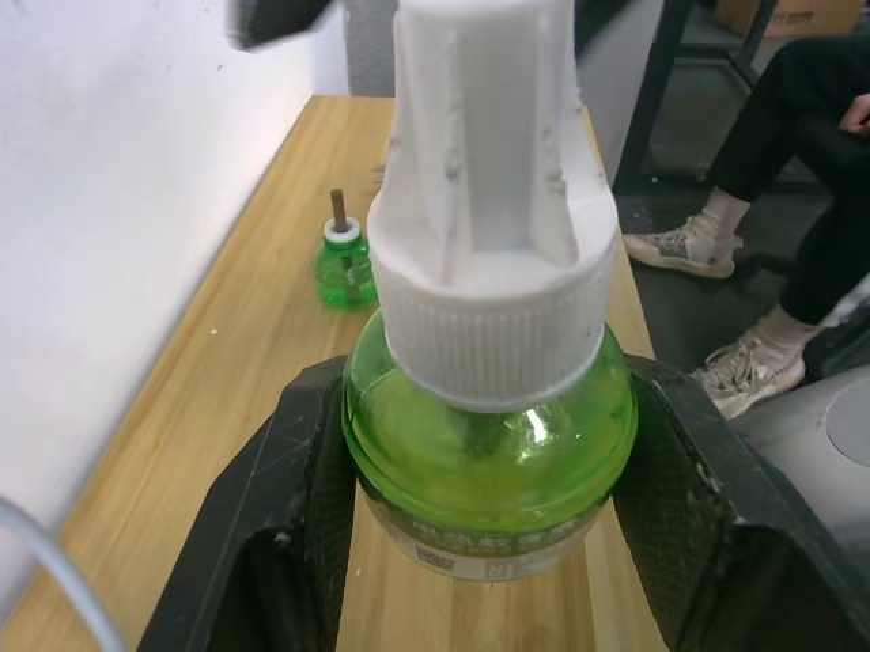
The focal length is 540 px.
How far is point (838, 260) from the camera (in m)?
0.90
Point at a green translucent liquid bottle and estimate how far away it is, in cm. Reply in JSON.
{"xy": [487, 496], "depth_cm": 6.6}
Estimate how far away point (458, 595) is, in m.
0.22
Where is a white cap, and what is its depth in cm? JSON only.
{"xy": [494, 213], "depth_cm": 5.4}
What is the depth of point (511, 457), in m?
0.07
